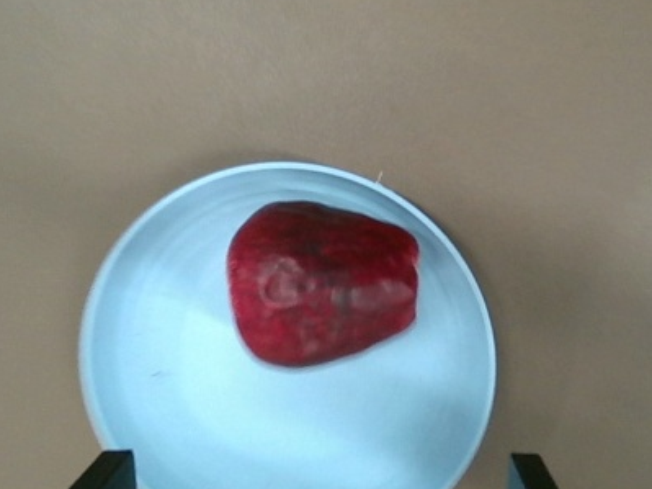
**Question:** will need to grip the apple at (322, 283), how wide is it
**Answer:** 3.0 in wide.

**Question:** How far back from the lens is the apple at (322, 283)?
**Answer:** 9.7 in.

